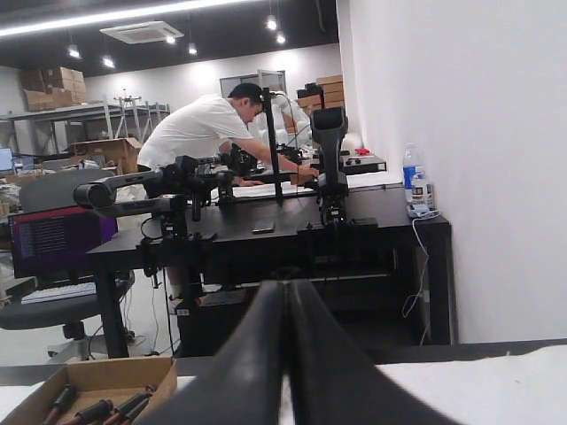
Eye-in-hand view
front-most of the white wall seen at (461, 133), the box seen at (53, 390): the box
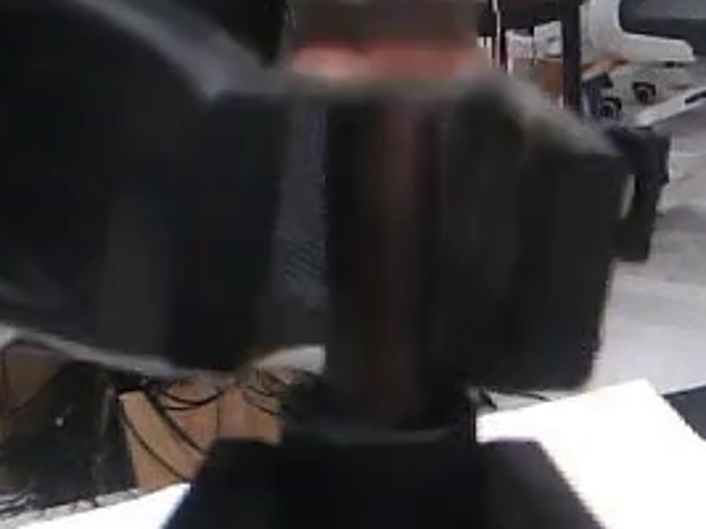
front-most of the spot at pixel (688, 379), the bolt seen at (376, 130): the bolt seen at (376, 130)
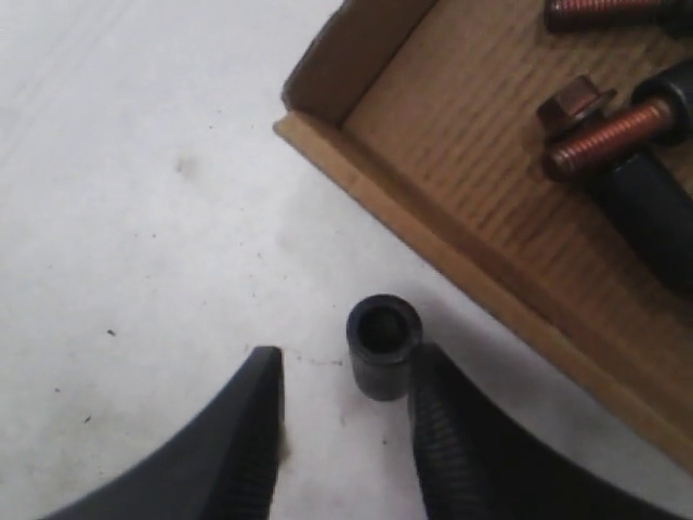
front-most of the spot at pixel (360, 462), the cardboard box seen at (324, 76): the cardboard box seen at (324, 76)
